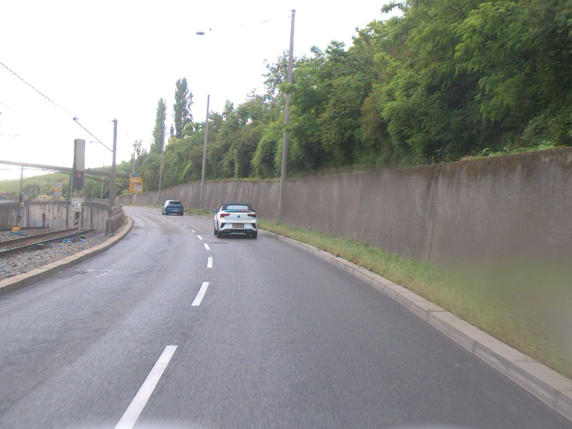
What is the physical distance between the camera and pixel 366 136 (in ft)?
86.2

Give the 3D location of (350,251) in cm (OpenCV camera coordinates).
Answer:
(171, 91, 1742)

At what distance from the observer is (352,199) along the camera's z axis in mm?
23057

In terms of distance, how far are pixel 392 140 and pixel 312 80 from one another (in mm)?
10500

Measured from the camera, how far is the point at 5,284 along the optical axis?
11581 mm

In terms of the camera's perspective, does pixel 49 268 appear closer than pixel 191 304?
No

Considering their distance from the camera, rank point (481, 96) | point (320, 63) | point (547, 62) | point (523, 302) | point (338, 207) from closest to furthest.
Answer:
point (523, 302) → point (547, 62) → point (481, 96) → point (338, 207) → point (320, 63)

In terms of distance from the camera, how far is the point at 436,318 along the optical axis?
8.76 metres

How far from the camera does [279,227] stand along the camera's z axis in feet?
104

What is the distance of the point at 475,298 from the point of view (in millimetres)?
9004

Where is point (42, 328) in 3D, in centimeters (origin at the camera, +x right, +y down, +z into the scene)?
(-310, 138, 851)

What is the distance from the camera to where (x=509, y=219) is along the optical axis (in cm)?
1028

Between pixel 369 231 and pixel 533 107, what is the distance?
7.12 m

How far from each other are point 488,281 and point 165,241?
56.6 ft

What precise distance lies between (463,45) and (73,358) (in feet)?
31.1

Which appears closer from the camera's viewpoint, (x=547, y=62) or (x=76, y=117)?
(x=547, y=62)

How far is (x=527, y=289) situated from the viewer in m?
8.93

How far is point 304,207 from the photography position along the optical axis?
31.6 metres

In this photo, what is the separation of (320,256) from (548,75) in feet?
30.4

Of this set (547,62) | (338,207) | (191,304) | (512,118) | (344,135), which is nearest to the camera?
(191,304)

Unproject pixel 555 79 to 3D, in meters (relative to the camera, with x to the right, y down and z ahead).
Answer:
(5.24, -2.50, 12.79)

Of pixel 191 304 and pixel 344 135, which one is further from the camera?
pixel 344 135

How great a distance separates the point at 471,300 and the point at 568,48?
5.28m
